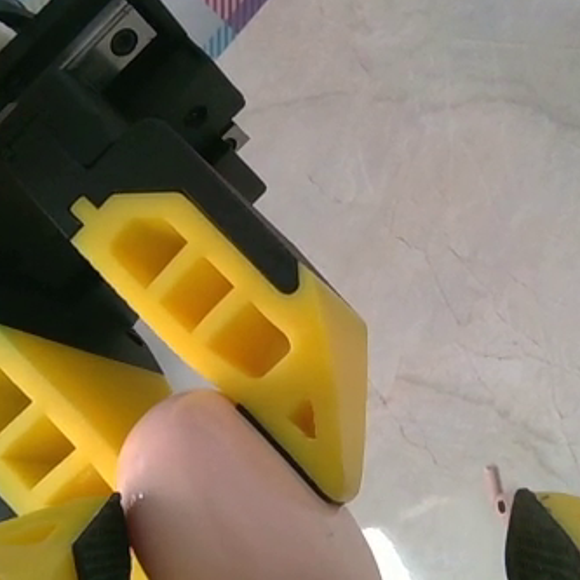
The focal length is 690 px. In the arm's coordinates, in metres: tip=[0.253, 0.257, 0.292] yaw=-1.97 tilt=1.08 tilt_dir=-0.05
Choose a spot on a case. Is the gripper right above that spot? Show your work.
Case: at (255, 558)
Where the gripper would land: (325, 532)
Gap right in the picture ≈ -0.007 m
Gap up in the picture ≈ -0.003 m
Picture right, in the arm's axes = (cos(yaw), sin(yaw)) = (cos(-1.97), sin(-1.97)) = (-0.389, -0.921)
Picture up, in the arm's axes = (-sin(yaw), cos(yaw)) = (0.921, -0.389)
Move = gap right × picture right + gap up × picture up = -0.007 × (-0.389, -0.921) + (-0.003) × (0.921, -0.389) = (0.000, 0.008) m
Goal = tip + move = (0.253, 0.257) + (0.000, 0.008) = (0.253, 0.265) m
Distance to move = √(0.000² + 0.008²) = 0.008 m
Lined up (within 0.02 m)? 0.008 < 0.02, so yes
